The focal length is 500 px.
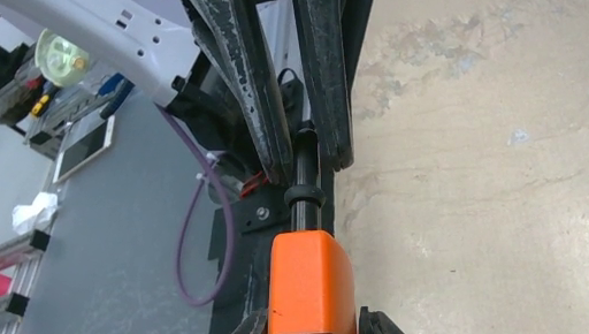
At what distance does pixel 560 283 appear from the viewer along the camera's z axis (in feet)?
1.063

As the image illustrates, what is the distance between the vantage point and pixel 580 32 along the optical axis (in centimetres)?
42.2

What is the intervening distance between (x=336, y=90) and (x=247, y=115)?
25 millimetres

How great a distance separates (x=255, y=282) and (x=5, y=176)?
2.738 m

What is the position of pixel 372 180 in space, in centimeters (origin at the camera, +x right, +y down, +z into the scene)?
(7.6, 1.3, 48.1)

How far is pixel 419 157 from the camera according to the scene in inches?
18.09

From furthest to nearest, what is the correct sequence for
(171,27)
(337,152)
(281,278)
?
(171,27), (337,152), (281,278)

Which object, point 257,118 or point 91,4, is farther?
point 91,4

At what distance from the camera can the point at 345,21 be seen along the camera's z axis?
0.171 m

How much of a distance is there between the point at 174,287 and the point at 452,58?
389mm

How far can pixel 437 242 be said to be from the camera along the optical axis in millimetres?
400

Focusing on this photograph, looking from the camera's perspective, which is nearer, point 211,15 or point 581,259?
point 211,15

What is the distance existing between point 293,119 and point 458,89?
0.645 ft

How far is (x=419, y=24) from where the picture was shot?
1.829 feet

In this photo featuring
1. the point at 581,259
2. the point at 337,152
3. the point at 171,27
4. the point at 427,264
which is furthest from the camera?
the point at 171,27

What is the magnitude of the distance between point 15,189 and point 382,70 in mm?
2758

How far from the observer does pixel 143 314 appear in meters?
0.577

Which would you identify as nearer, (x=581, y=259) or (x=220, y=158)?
(x=581, y=259)

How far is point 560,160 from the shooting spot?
0.372 meters

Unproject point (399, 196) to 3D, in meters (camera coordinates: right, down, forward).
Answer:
(0.096, 0.027, 0.449)

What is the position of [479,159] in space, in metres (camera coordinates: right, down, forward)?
(0.157, -0.006, 0.418)

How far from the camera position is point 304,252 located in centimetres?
11.4

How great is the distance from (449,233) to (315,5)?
0.308m
